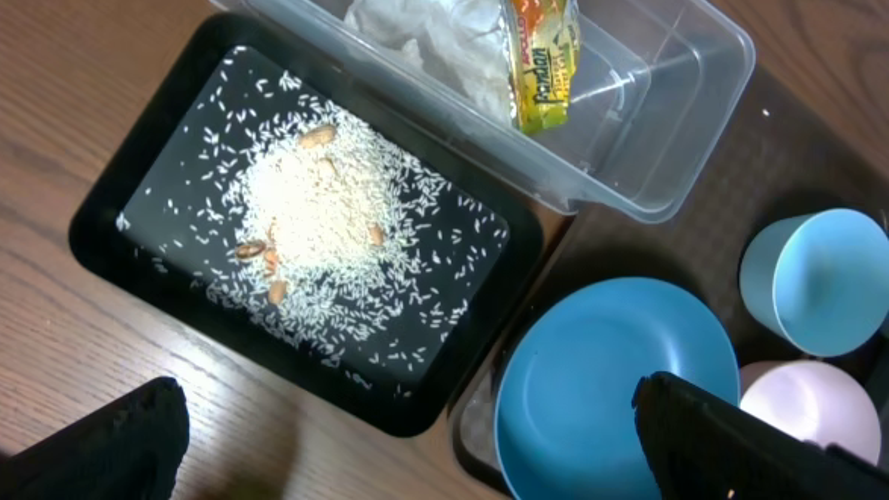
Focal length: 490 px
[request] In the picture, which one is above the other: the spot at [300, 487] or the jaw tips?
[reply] the jaw tips
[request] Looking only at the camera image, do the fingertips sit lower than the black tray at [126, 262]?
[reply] yes
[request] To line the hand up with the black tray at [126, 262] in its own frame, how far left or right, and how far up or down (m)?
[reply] left by 0.195, down by 0.098
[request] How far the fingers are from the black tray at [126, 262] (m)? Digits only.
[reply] 0.312
